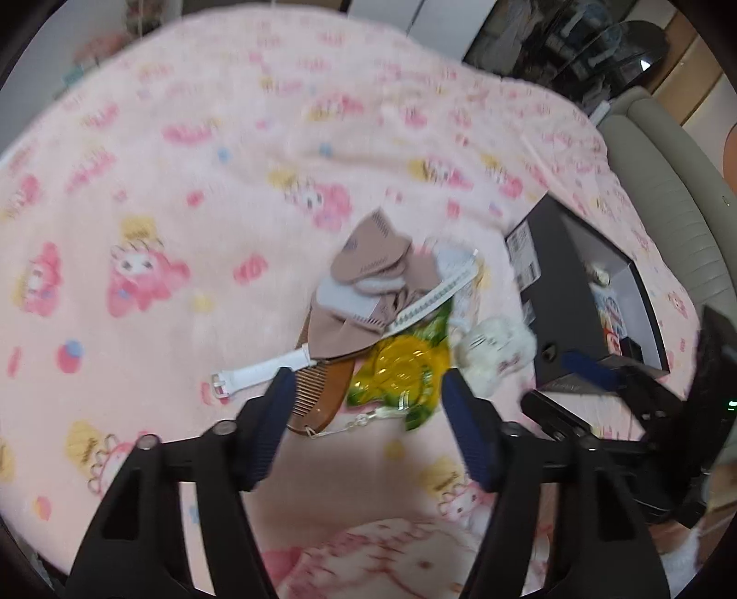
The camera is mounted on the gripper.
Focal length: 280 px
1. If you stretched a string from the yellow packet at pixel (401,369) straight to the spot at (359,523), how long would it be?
127 mm
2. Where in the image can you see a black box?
(581,295)
